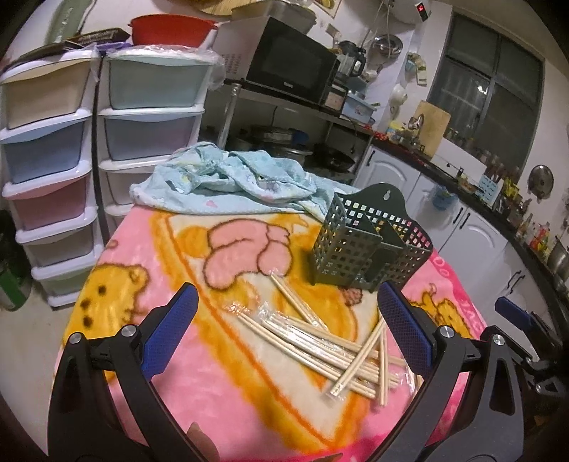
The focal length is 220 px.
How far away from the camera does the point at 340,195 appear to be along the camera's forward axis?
12.60 inches

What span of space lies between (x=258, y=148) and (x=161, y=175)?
0.69 m

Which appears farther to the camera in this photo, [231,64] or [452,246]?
[452,246]

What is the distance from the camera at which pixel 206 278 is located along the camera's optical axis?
0.27m

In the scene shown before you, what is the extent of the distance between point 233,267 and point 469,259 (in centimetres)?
157.7

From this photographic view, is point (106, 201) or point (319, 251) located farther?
point (106, 201)

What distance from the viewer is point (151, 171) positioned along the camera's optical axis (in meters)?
0.56

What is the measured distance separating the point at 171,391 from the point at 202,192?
34.9 centimetres

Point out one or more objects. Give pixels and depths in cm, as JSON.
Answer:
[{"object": "crumpled light-blue cloth", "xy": [231, 178], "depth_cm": 43.1}]

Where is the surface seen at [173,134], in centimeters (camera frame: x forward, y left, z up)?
(57.9, 34.5, 28.6)

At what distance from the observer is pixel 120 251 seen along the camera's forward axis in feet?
0.79

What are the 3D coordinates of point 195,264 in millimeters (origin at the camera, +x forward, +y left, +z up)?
(277, 120, -51)

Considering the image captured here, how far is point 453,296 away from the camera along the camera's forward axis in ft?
1.31

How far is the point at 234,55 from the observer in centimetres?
57.9

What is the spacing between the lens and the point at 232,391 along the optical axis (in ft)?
0.53

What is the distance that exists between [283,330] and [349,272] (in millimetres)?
136

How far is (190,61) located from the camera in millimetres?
418

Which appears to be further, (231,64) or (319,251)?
(231,64)
